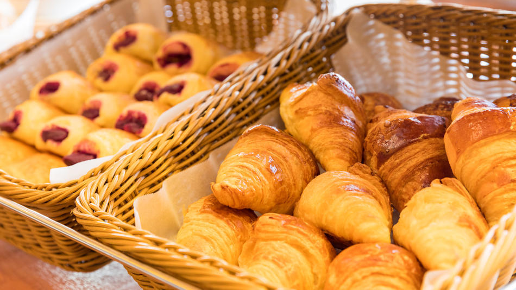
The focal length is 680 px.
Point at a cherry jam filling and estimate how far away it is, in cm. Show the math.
Position in the image: (175, 55)
Edges: (157, 60), (190, 51)
Apparent size = sqrt((190 - 157)**2 + (60 - 51)**2) = 34 px
Physical size ~ 4.3 cm
Depth = focal length * physical size / apparent size = 680 * 4.3 / 34 = 86.0 cm
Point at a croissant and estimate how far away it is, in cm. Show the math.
Position in the image: (264, 171)
Edges: (212, 191), (311, 154)
Apparent size = sqrt((311 - 212)**2 + (191 - 154)**2) = 106 px
Physical size ~ 9.2 cm
Depth = focal length * physical size / apparent size = 680 * 9.2 / 106 = 59.0 cm
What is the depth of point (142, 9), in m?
0.985
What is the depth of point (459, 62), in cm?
73.3
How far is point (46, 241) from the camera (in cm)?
65.0
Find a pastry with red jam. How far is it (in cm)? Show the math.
Position in the image: (99, 145)
Edges: (62, 159), (133, 134)
Apparent size = sqrt((133 - 62)**2 + (159 - 134)**2) = 75 px
Physical size ~ 7.6 cm
Depth = focal length * physical size / apparent size = 680 * 7.6 / 75 = 68.9 cm
